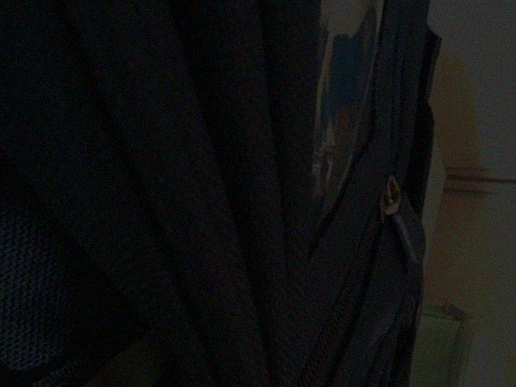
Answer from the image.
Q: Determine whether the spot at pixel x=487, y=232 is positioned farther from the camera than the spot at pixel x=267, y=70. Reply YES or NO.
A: YES
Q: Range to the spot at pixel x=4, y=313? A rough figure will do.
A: 76 millimetres
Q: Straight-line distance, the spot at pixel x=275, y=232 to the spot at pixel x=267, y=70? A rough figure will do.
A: 21 millimetres
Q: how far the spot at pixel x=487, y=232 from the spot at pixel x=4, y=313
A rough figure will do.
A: 784 millimetres
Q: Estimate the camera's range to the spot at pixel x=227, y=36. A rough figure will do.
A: 63 millimetres
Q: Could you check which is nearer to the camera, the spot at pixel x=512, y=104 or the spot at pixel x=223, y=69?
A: The spot at pixel x=223, y=69
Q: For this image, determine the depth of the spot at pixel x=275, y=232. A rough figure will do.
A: 69 millimetres
